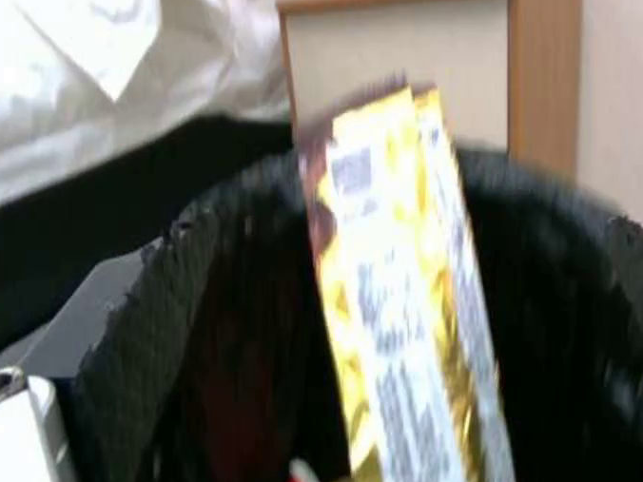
Give me the depth of the spot at <477, 73>. [cm]
Answer:
It's about 56.4 cm away.
Estimate how far from the lens the spot at <562, 95> is. [cm]
Answer:
Its depth is about 69.6 cm.
Let me know the depth of the spot at <555, 92>. [cm]
Answer:
Approximately 66.6 cm.
Is the spot at <281, 71> located more distant from the camera compared to the spot at <55, 98>?
Answer:
Yes.
Along the viewing direction, how far away is the spot at <213, 49>? [cm]
Answer:
Estimated at 64.0 cm.
What depth would a depth sensor at the camera report for the spot at <468, 74>? [cm]
Answer:
57.2 cm from the camera.
how far the spot at <55, 98> from the spot at <477, 73>
[cm]
Answer:
Straight line: 50.1 cm.
Kindly provide the distance between the spot at <468, 74> and the spot at <562, 95>. [cm]
Answer:
I get 23.3 cm.
